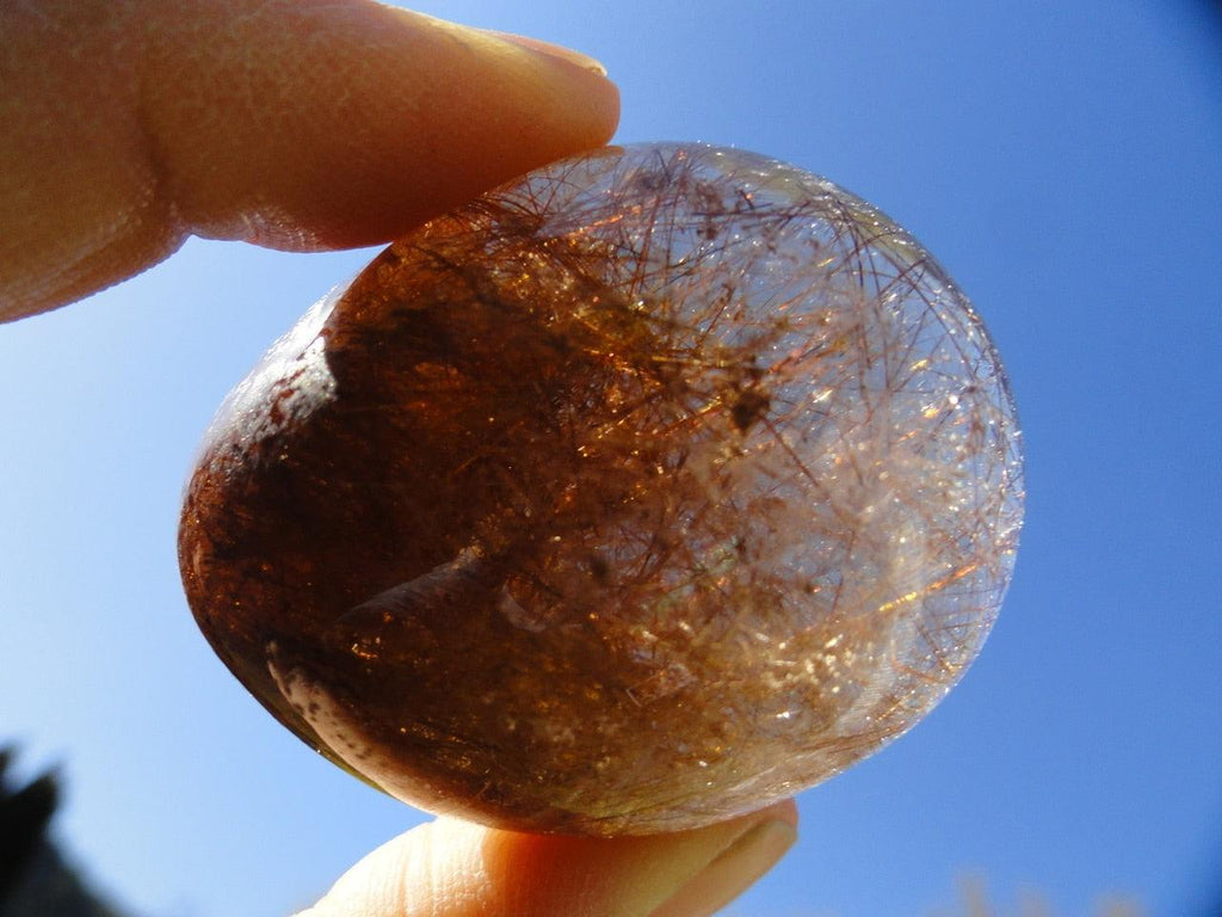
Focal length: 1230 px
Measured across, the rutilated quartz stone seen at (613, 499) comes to 4 cm.
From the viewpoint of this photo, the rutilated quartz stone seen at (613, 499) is 7 cm away.
